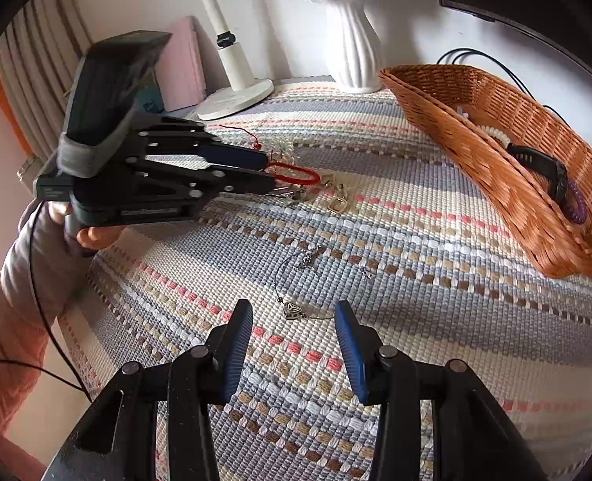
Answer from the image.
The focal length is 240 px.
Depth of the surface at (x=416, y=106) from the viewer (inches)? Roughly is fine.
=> 7 in
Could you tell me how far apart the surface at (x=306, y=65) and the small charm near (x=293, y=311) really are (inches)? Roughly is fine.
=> 19 in
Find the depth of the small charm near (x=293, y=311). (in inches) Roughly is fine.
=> 6 in
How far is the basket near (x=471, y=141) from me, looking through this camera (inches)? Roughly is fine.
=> 5 in
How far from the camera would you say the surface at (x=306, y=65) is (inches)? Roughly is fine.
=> 16 in
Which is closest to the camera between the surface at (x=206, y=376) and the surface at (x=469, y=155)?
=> The surface at (x=206, y=376)
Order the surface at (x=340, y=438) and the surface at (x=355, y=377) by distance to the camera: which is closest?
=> The surface at (x=355, y=377)
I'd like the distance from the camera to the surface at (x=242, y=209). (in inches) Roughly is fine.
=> 8 in
